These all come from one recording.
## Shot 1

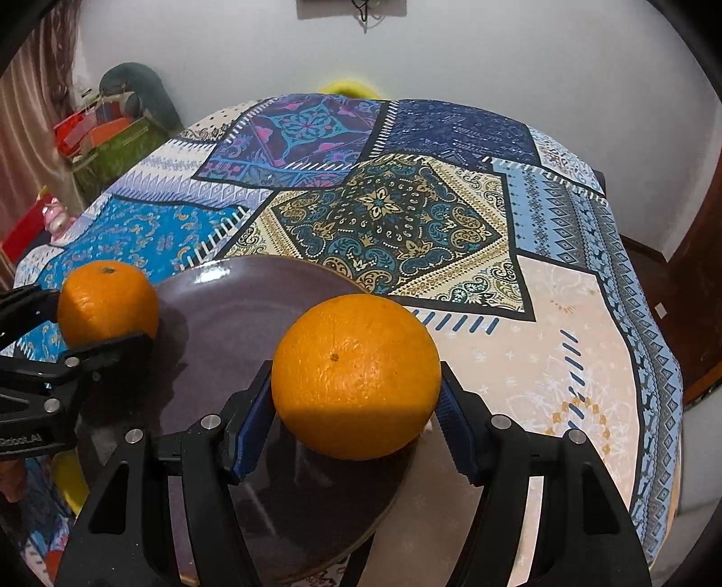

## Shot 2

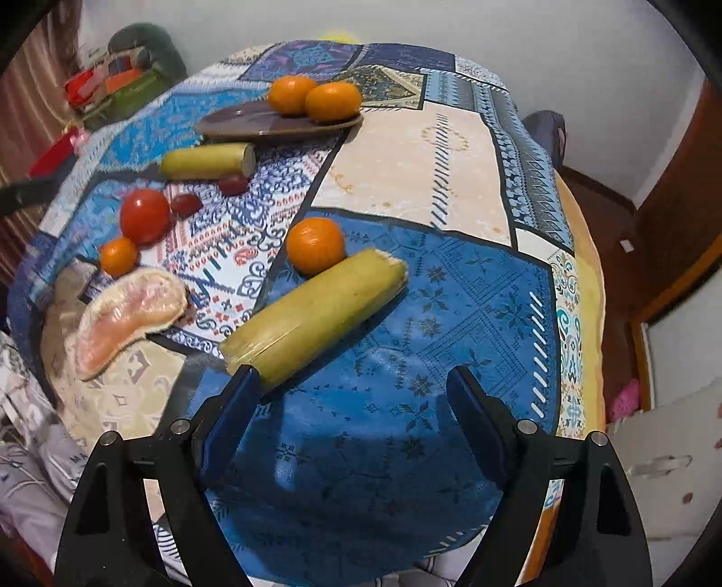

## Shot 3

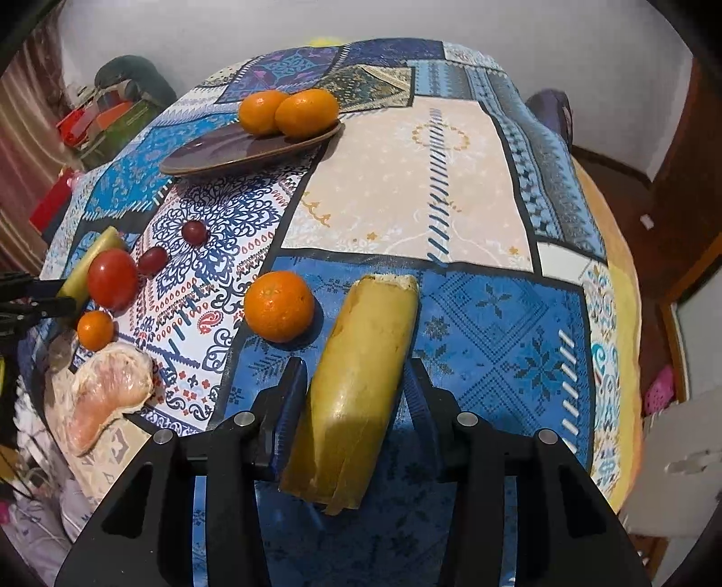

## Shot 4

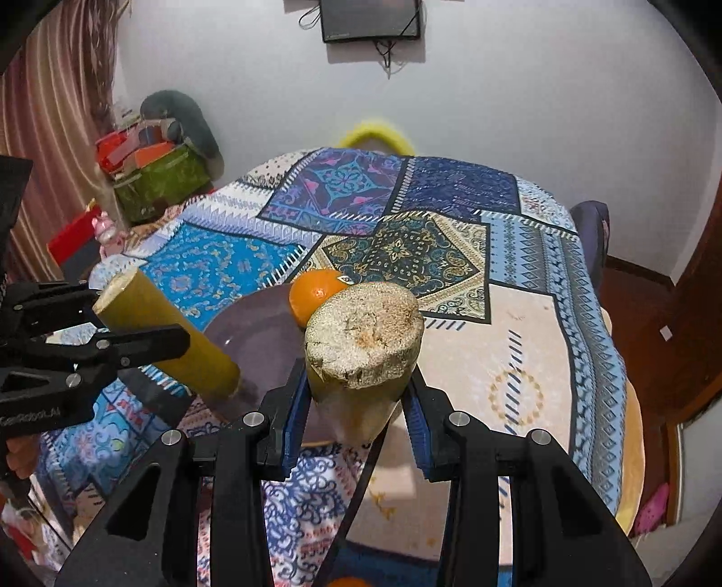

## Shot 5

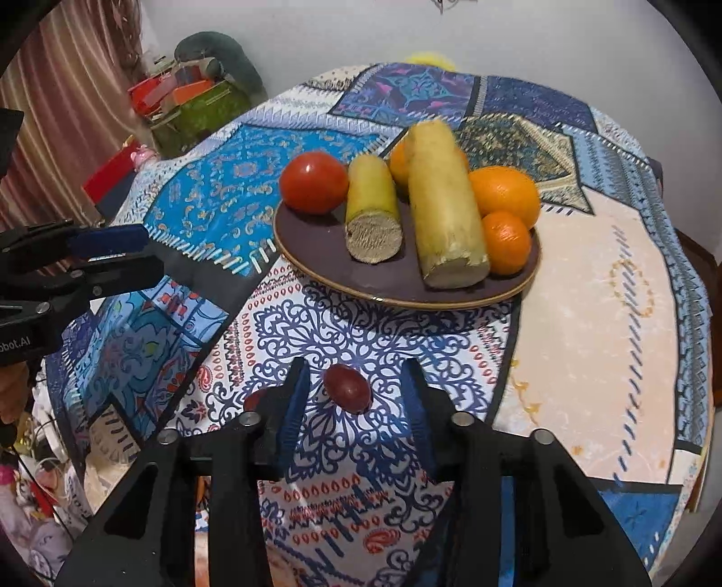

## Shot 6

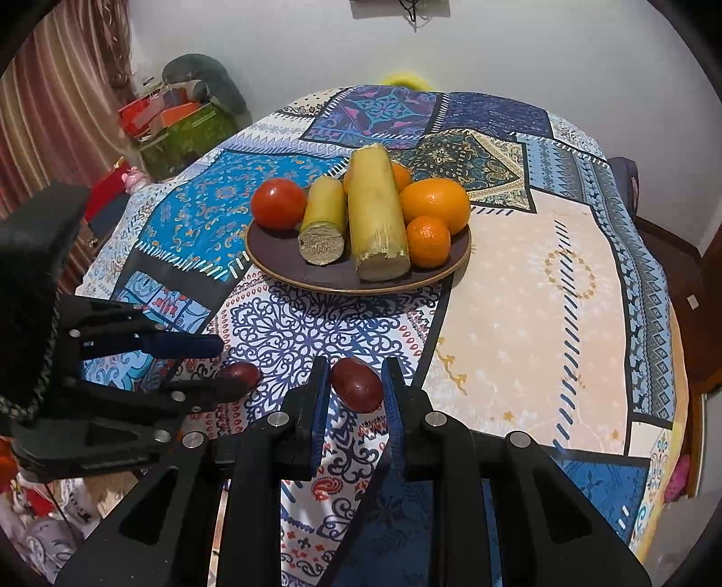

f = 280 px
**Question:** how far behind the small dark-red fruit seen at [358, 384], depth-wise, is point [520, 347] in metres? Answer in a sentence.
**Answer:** The difference in camera distance, point [520, 347] minus the small dark-red fruit seen at [358, 384], is 0.05 meters.

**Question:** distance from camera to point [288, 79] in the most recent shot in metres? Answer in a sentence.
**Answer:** The z-distance from the camera to point [288, 79] in the most recent shot is 1.07 meters.

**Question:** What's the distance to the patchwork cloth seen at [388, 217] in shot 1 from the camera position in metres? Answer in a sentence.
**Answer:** The patchwork cloth seen at [388, 217] in shot 1 sits 0.22 meters from the camera.

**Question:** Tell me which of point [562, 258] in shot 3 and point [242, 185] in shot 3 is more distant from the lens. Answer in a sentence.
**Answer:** As for point [562, 258] in shot 3 and point [242, 185] in shot 3, the farther away is point [242, 185] in shot 3.

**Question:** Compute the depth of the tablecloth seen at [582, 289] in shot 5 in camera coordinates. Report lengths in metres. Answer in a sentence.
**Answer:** The estimated depth of the tablecloth seen at [582, 289] in shot 5 from the camera is 0.15 meters.

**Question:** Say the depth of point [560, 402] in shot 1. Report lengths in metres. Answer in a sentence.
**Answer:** From the look of it, point [560, 402] in shot 1 is 0.11 meters from the camera.

